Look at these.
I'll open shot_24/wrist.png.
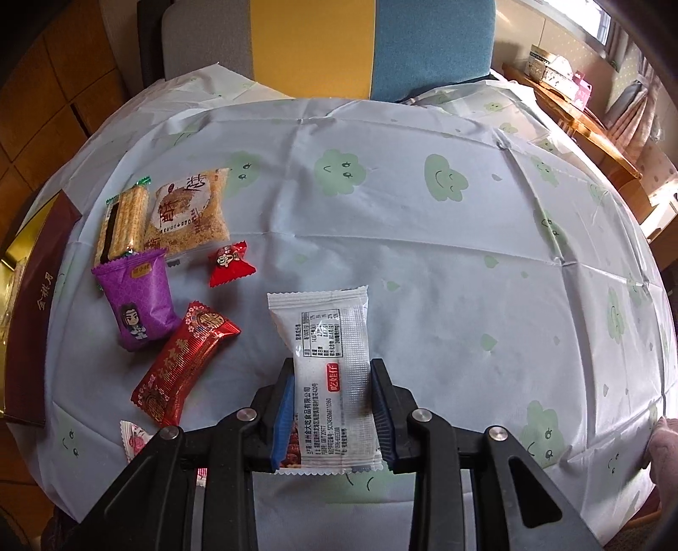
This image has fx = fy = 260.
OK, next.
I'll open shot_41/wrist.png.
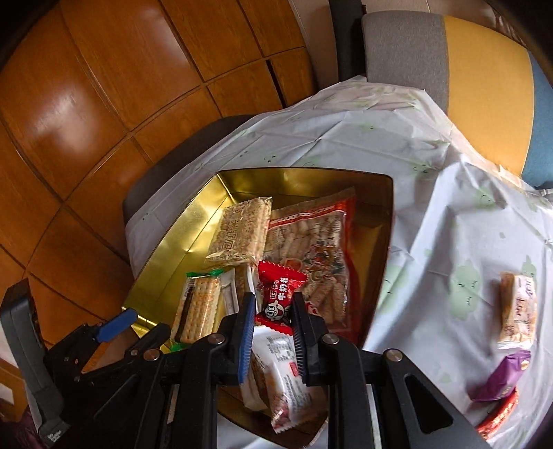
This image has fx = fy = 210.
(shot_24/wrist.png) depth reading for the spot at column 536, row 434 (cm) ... 11
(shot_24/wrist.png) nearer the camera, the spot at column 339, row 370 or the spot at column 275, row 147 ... spot at column 339, row 370
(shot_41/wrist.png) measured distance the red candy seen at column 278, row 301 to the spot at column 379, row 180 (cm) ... 19
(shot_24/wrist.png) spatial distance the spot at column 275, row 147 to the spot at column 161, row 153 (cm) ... 15
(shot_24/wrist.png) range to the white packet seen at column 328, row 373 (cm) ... 11
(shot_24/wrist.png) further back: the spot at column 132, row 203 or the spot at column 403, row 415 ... spot at column 132, row 203
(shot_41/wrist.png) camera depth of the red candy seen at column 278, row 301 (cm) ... 11
